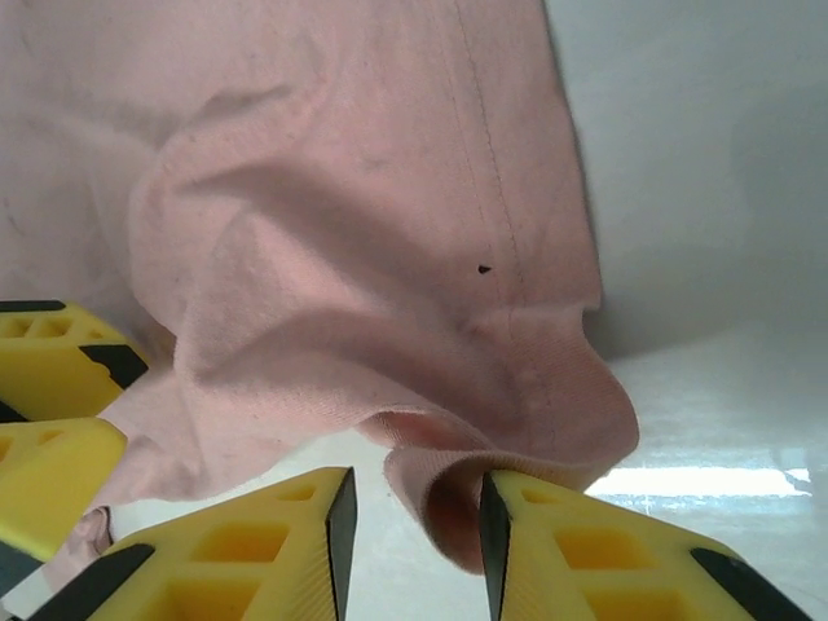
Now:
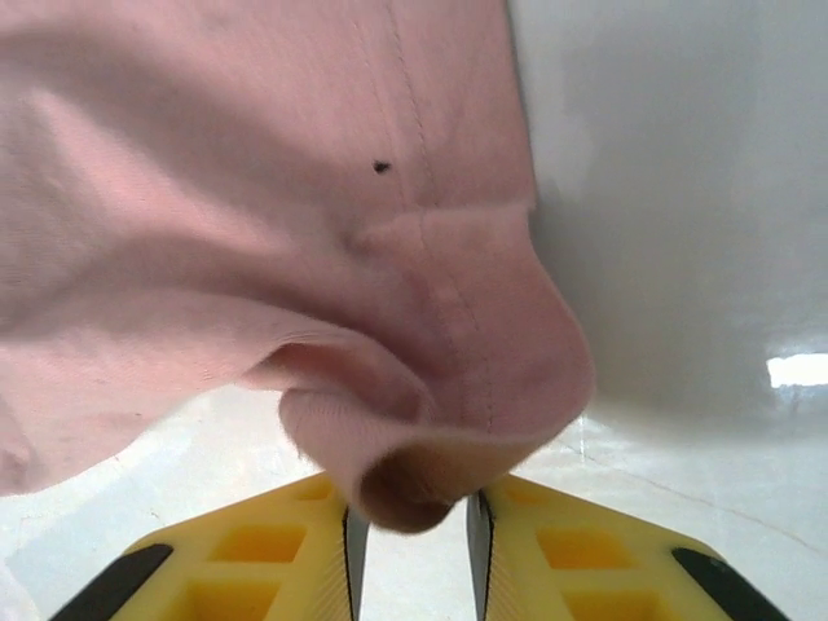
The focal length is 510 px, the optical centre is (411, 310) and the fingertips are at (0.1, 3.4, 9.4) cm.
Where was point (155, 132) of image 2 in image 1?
[325, 237]
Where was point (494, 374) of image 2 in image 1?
[560, 441]
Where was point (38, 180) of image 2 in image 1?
[241, 268]
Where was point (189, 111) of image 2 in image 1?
[349, 223]
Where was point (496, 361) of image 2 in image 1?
[561, 430]
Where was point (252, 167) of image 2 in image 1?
[389, 265]
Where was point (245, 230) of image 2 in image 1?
[379, 312]
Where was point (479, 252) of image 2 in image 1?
[549, 339]
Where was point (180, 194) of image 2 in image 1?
[336, 282]
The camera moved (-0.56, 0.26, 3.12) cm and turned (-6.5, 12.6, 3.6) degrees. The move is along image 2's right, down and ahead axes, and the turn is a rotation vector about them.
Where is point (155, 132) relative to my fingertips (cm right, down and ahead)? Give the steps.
In image 1: (325, 237)
Lens distortion: small
Without the rotation = (325, 237) rotated by (6.5, -12.6, -3.6) degrees = (193, 179)
Disparity in y = 179 − 132 = 47 px
Pixels from centre = 179 − 310 = -131 px
Depth = (focal length × move down − pixels from centre × move ahead) / disparity = (510 × 0.26 − (-131) × 3.12) / 47 = (132.6 − (-408.72)) / 47 = 541.32 / 47 = 11.5 cm
Right of the camera = (x − centre x) × depth / focal length = (155 − 411) × 11.5 / 510 = -5.8 cm
Down from the camera = (y − centre y) × depth / focal length = (132 − 310) × 11.5 / 510 = -4.0 cm
Offset = (right, down, depth) − fingertips = (-5.8, -4.0, 11.5) − (0.1, 3.4, 9.4) = (-5.9, -7.4, 2.1) cm
Would the fingertips close on that exact spot? no
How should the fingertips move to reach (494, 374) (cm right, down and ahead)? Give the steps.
In image 1: (560, 441)
Lens distortion: small
Without the rotation = (560, 441) rotated by (6.5, -12.6, -3.6) degrees = (448, 371)
Disparity in x = 448 − 494 = -46 px
Pixels from centre = 448 − 411 = 37 px
Depth = (focal length × move right − pixels from centre × move ahead) / disparity = (510 × (-0.56) − 37 × 3.12) / (-46) = (-285.6 − 115.44) / (-46) = -401.04 / (-46) = 8.7 cm
Right of the camera = (x − centre x) × depth / focal length = (494 − 411) × 8.7 / 510 = 1.4 cm
Down from the camera = (y − centre y) × depth / focal length = (374 − 310) × 8.7 / 510 = 1.1 cm
Offset = (right, down, depth) − fingertips = (1.4, 1.1, 8.7) − (0.1, 3.4, 9.4) = (1.3, -2.3, -0.7) cm
Would the fingertips close on that exact spot? no
